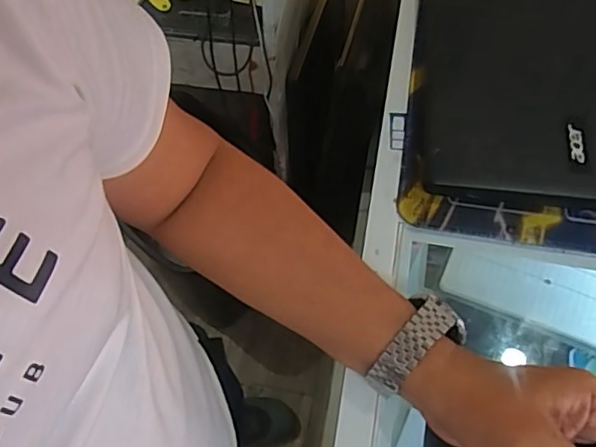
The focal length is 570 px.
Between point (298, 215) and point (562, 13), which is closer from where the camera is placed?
point (298, 215)

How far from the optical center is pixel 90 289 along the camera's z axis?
25.1 cm

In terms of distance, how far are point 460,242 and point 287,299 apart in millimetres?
160

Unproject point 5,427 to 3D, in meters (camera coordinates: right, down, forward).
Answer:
(-0.117, 0.081, 0.224)

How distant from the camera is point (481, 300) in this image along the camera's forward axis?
641 mm

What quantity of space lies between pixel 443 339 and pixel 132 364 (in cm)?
19.8

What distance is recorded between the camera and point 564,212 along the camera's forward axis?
0.48 metres

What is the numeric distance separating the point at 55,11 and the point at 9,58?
1.18 inches

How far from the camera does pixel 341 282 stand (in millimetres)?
396

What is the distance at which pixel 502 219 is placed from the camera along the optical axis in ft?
1.57

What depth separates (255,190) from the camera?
41.8 centimetres

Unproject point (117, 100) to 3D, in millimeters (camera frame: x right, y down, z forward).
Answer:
(-91, -62, 278)

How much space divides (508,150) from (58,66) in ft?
1.22

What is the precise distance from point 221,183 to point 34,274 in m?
0.21

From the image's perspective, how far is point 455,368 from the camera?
0.37 m

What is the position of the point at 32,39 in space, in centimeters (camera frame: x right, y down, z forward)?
(-10.0, -6.9, 20.5)

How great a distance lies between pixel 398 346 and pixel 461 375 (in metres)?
0.04

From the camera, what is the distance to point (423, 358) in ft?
1.24

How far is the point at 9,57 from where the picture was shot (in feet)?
0.65
